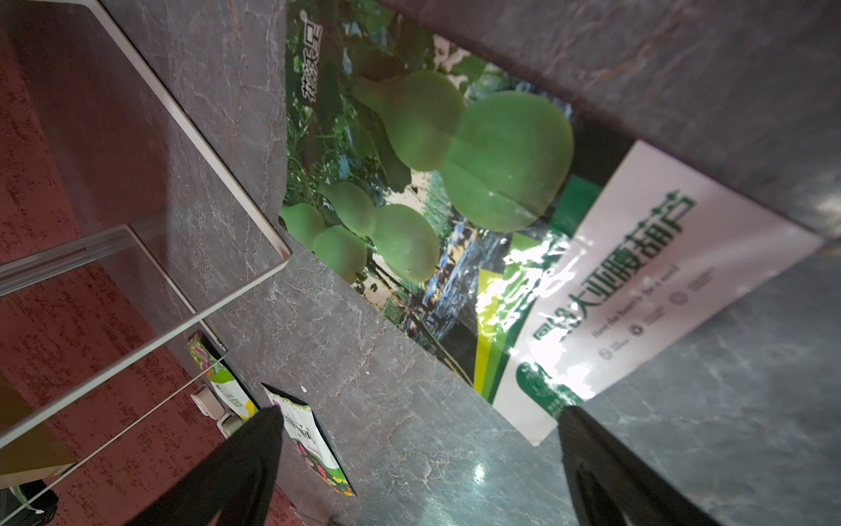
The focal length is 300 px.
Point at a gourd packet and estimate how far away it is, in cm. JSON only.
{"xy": [454, 183], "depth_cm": 11.0}
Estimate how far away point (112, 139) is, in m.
0.280
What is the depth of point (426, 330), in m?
0.147
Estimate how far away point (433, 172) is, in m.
0.113
